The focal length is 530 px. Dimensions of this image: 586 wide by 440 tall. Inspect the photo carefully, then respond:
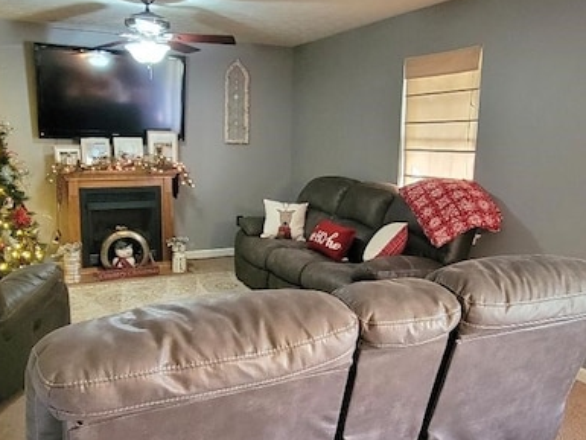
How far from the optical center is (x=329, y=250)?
4225mm

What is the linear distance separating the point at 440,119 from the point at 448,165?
38 cm

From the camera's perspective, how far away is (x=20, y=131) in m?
5.16

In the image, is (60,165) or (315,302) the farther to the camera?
(60,165)

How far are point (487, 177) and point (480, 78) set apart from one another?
2.36 ft

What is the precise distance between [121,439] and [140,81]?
4.88 m

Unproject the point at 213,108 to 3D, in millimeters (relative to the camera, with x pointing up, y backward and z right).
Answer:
(1267, -6036, -906)

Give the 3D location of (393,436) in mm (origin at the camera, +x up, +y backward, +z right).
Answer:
(-673, -1646, 312)

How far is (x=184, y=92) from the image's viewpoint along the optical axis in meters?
5.82

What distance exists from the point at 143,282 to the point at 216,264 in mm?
960

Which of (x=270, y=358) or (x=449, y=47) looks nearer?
(x=270, y=358)

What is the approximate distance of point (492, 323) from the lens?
1582mm

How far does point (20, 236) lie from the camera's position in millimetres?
4689

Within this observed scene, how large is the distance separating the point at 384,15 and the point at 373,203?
65.2 inches

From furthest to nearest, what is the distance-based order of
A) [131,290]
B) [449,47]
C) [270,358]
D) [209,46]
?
[209,46]
[131,290]
[449,47]
[270,358]

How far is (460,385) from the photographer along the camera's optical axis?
1701 millimetres

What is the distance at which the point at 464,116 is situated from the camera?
4.10 m

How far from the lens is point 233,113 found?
6.14 m

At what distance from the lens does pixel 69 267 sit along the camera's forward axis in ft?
16.6

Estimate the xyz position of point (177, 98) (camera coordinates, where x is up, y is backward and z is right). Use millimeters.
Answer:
(1323, -5743, -1260)

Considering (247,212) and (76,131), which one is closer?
(76,131)

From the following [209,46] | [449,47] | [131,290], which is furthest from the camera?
[209,46]

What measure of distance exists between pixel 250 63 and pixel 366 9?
2.06 m
